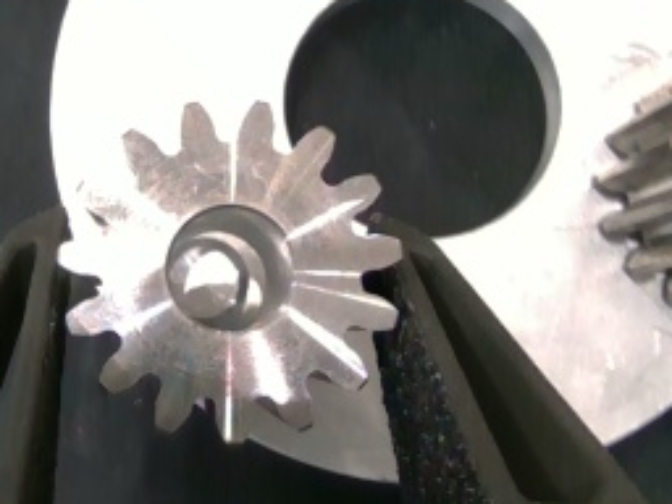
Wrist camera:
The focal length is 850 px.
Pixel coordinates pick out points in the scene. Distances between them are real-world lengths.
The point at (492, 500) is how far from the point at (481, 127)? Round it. 11 cm.
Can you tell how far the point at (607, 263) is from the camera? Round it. 17 cm.
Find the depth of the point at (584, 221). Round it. 17 cm.
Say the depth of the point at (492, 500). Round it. 8 cm.
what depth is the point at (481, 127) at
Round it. 18 cm.
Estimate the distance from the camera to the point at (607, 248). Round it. 17 cm.
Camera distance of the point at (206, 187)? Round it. 10 cm.
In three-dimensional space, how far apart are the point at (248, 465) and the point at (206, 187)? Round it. 8 cm.
